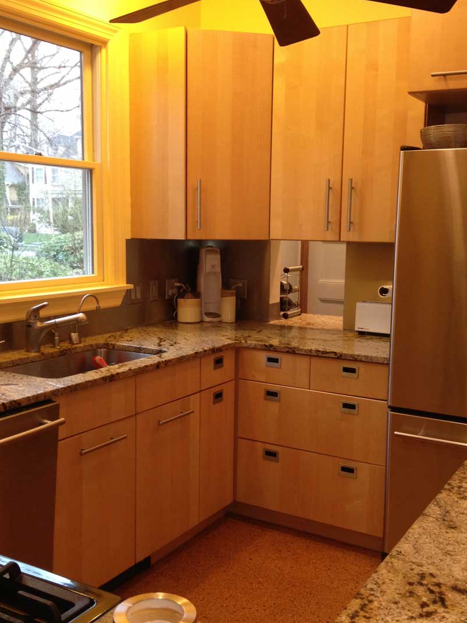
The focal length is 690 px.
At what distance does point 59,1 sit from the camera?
3.01 metres

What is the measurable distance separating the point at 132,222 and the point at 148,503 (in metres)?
1.45

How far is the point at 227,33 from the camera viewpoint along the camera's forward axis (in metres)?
3.39

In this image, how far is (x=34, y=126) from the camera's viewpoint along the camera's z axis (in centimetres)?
302

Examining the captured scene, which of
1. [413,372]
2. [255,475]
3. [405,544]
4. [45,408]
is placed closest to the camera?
[405,544]

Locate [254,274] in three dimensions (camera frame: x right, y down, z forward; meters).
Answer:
(0.12, -0.21, 3.97)

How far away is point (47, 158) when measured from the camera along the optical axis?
10.1 feet

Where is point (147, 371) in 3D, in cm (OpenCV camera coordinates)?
(-35, 24, 276)

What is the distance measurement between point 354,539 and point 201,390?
3.32 feet

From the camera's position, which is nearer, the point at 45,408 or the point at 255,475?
the point at 45,408

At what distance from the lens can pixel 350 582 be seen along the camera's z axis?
2880 millimetres

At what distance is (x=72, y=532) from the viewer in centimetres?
246

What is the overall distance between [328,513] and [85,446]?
51.0 inches

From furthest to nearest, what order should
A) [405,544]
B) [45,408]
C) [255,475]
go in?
[255,475] → [45,408] → [405,544]

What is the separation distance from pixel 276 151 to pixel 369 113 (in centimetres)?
50

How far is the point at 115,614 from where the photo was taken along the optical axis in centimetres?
75

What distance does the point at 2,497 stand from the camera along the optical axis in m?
2.08

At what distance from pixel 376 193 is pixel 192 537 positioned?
185 cm

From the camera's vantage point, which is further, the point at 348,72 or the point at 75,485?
the point at 348,72

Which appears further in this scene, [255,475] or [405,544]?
[255,475]

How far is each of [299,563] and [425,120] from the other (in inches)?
81.9

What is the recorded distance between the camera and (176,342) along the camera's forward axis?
3237 mm

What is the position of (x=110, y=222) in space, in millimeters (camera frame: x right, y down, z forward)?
(-616, -441, 3425)
